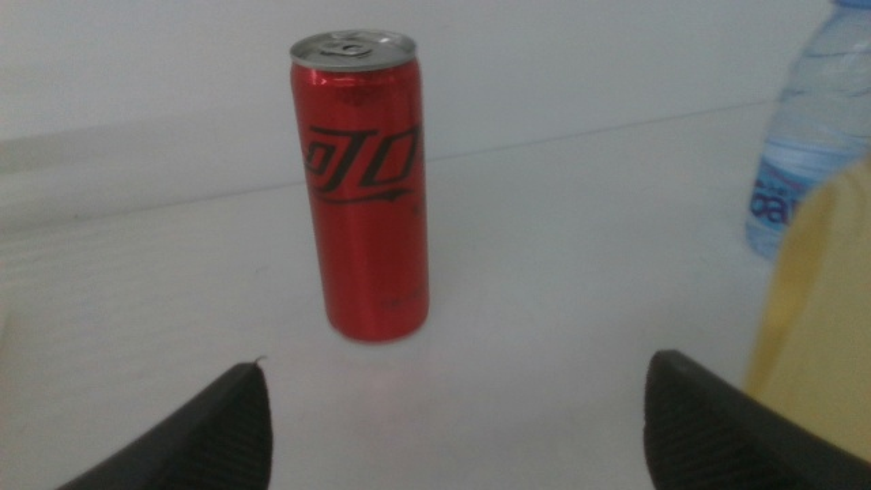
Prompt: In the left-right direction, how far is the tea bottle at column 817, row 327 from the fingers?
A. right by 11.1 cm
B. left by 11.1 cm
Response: A

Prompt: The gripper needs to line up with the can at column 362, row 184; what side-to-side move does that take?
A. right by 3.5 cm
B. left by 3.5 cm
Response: B

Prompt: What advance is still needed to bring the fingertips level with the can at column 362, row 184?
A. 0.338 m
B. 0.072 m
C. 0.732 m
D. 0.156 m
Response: D

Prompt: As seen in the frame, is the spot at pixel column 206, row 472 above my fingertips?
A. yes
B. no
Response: B

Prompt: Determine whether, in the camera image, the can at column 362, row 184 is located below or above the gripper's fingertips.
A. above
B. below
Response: A

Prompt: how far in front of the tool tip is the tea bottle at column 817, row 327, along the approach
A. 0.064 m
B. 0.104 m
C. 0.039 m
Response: A

